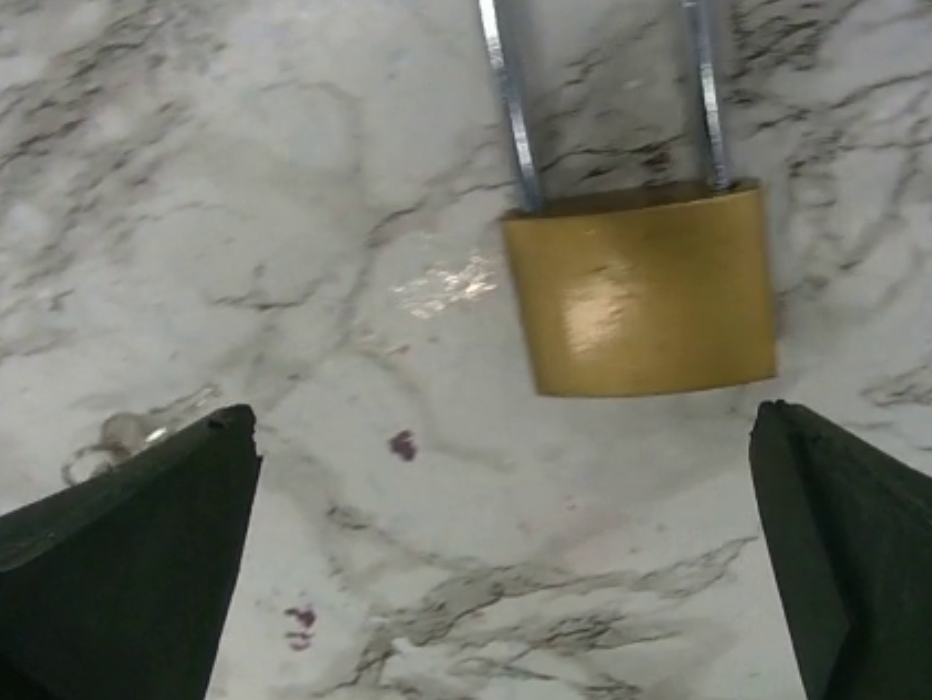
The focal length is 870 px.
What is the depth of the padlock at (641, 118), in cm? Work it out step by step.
Actual size ≈ 4.5 cm
Opposite edges: (512, 133), (718, 110)
Apparent size = sqrt((718 - 512)^2 + (133 - 110)^2) = 207 px
Distance from the camera = focal length * actual size / apparent size = 870 * 4.5 / 207 = 18.9 cm
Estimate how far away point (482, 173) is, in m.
0.201
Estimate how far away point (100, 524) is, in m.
0.095
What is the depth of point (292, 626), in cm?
27.5
